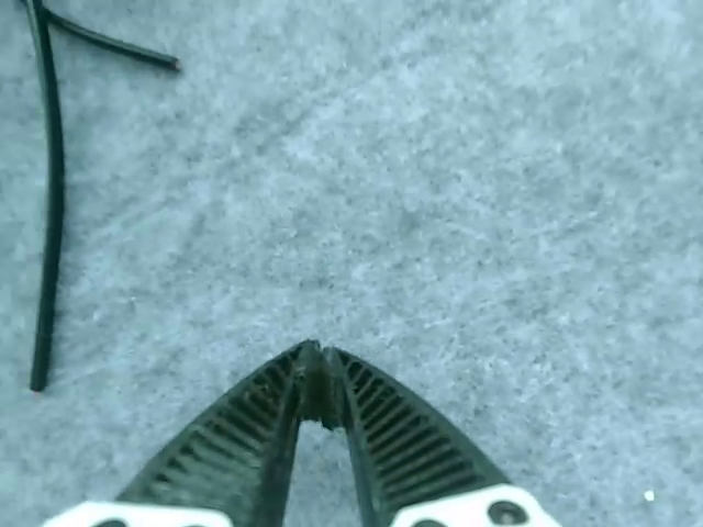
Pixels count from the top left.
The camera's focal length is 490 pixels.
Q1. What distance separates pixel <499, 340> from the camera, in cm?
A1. I'd say 13.2 cm.

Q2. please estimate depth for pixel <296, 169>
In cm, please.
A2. It's roughly 14.2 cm from the lens.

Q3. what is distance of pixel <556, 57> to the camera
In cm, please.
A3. Estimated at 13.5 cm.

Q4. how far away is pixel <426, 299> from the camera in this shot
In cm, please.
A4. The depth is 13.5 cm.

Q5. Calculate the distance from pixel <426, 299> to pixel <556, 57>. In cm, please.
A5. roughly 7.5 cm

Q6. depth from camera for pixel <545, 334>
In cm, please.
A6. It's roughly 13.1 cm from the lens.

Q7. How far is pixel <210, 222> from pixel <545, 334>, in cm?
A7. 9.8 cm or so.

